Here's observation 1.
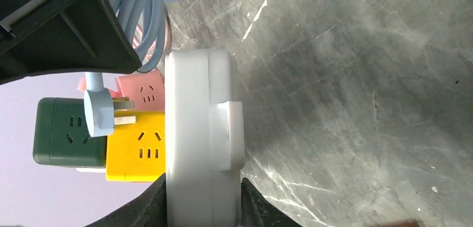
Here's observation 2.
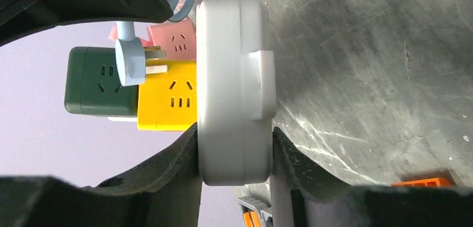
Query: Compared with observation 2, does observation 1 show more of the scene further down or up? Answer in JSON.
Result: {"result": "up"}
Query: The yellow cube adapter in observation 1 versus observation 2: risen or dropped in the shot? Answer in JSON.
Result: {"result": "dropped"}
